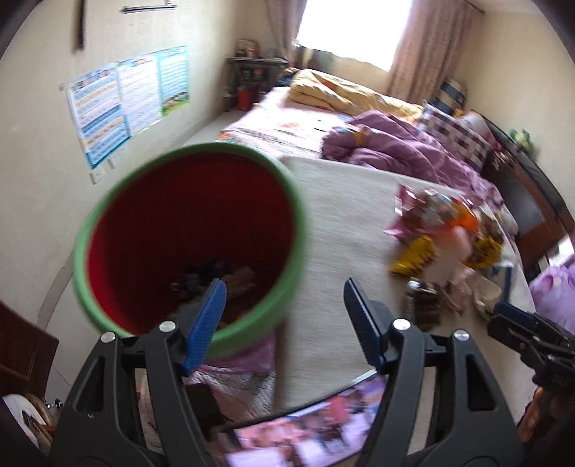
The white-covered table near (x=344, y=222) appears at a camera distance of 28.6 centimeters.
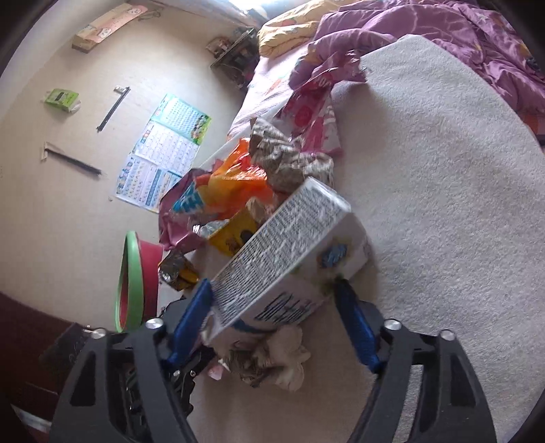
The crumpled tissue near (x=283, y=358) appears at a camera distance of 10.7 centimeters.
